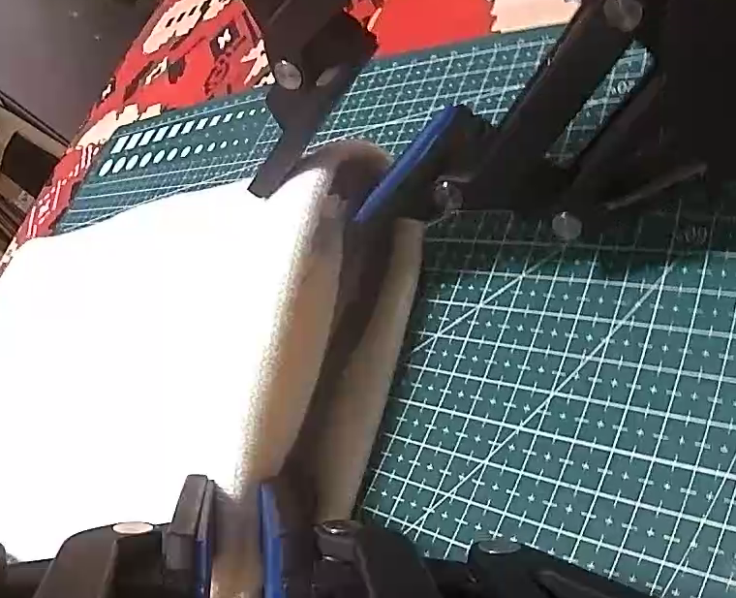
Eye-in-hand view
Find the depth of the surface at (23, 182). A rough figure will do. Roughly 71 inches from the viewpoint.
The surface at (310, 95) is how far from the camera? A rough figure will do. 7 inches or so.
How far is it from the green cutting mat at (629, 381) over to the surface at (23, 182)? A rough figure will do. It comes to 77 inches.
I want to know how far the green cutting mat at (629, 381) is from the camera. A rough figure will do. 6 inches or so.
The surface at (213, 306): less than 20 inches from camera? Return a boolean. True
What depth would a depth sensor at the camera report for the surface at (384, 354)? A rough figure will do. It's 8 inches away.
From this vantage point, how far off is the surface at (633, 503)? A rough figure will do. About 6 inches.
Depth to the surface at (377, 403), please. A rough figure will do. Close to 8 inches.
